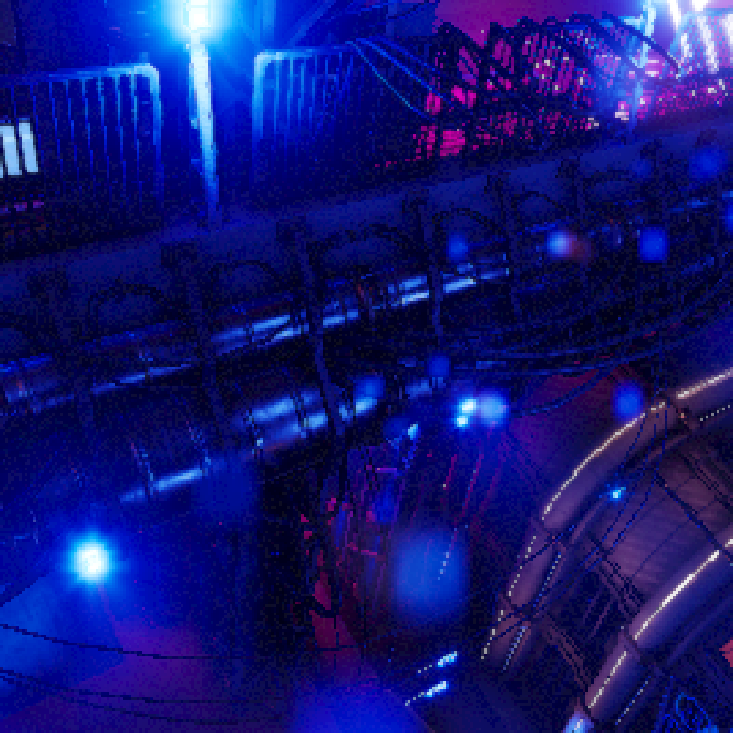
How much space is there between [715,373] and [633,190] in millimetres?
14600

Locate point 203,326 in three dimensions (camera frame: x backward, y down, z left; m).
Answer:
(-11.70, -0.54, 1.94)

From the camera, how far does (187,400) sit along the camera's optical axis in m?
12.4

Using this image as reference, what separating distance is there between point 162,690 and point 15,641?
4.77 metres

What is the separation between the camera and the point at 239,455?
40.8ft

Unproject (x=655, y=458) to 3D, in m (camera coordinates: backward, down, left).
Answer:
(-26.31, 2.85, -9.09)

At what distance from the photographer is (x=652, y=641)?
2504 cm

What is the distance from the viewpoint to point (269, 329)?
40.2ft

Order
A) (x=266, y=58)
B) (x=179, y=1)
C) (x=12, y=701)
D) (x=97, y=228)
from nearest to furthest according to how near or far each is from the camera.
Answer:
(x=266, y=58)
(x=97, y=228)
(x=179, y=1)
(x=12, y=701)

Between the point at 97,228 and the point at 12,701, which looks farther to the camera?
the point at 12,701

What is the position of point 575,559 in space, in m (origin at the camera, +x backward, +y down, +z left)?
(-28.90, 6.42, -7.16)

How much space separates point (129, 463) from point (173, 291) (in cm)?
227

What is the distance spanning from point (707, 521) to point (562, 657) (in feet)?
31.1

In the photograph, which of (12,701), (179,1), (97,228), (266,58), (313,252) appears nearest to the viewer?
(266,58)

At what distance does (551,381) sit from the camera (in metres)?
29.3

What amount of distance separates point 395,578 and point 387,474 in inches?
275

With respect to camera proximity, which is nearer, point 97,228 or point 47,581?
point 97,228

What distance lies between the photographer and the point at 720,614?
23.8m

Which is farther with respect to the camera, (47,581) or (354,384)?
(47,581)

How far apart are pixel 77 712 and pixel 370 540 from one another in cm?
1050

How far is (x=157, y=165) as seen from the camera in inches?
430

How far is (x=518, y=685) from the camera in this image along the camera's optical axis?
115 feet

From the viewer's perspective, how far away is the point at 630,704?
27628 mm
